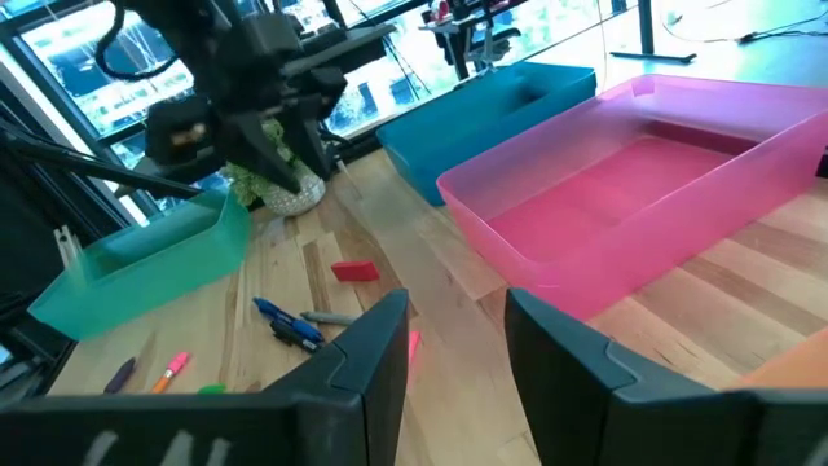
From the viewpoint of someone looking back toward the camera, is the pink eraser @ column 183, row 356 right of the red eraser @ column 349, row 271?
Yes
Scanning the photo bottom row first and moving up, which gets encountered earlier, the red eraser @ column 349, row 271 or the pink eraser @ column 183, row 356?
The pink eraser
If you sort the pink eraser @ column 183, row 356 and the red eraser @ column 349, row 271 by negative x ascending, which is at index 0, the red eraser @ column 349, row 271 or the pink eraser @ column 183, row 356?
The red eraser
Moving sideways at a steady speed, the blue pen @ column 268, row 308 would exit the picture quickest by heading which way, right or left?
Left
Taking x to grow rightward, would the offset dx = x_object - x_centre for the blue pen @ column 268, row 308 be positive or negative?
Negative
